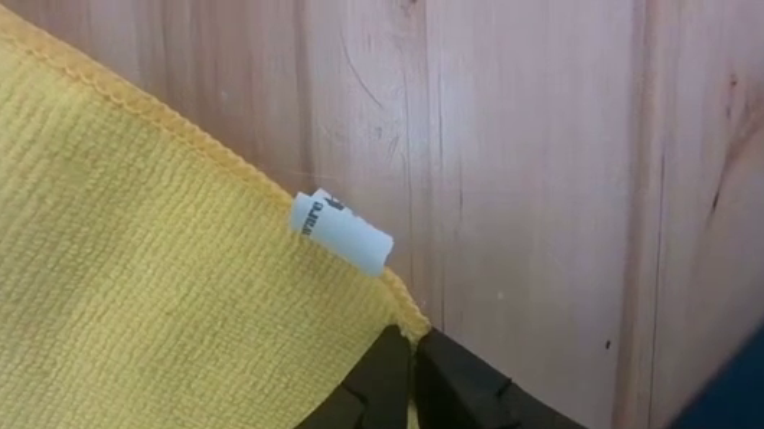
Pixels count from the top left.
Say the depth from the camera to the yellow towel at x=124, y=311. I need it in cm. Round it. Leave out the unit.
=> 10
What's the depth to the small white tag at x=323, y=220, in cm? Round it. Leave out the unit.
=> 10
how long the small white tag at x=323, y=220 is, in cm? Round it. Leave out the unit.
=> 2
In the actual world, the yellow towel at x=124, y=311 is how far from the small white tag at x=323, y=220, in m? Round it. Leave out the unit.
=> 0.05
